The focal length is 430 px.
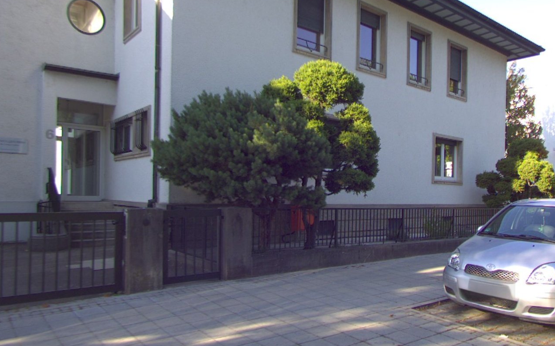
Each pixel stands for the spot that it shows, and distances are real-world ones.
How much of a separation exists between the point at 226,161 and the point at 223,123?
0.60 m

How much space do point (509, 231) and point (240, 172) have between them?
4.31 metres

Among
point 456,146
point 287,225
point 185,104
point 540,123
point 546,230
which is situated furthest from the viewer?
point 540,123

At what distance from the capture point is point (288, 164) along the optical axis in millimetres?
8112

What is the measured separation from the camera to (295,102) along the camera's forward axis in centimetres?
836

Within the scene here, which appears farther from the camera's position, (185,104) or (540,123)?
(540,123)

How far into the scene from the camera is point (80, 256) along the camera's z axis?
9172 mm

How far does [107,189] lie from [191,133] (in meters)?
7.31

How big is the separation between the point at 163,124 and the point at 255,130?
3.50 metres

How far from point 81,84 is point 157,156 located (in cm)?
586

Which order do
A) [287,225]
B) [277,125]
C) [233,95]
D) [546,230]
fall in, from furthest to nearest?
[287,225] → [233,95] → [277,125] → [546,230]

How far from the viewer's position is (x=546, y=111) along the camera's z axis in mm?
31060

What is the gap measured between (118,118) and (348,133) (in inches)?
274

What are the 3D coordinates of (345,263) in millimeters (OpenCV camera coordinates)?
(1327, 1692, 8303)

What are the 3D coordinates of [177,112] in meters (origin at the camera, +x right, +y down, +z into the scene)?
(-1.88, -1.11, 8.48)

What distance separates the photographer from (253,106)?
26.4 feet

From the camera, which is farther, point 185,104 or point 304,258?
point 185,104

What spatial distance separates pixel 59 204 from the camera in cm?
1044

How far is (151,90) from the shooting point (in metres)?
10.5

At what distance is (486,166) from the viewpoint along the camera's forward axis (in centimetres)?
1718

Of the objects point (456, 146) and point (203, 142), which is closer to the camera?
point (203, 142)

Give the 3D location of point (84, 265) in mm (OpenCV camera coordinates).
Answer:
(-3515, 1640, 8153)

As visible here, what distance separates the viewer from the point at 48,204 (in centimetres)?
1041
